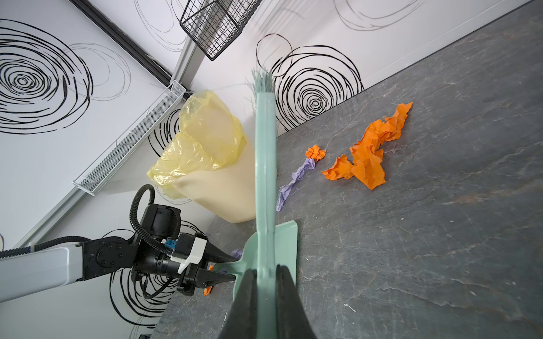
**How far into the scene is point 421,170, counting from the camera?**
About 26.3 cm

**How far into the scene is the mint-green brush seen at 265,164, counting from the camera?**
About 8.7 cm

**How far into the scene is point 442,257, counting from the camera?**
About 19.5 cm

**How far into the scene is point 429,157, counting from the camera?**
About 26.6 cm

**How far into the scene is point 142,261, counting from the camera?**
About 36.5 cm

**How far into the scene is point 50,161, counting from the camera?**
About 54.4 cm

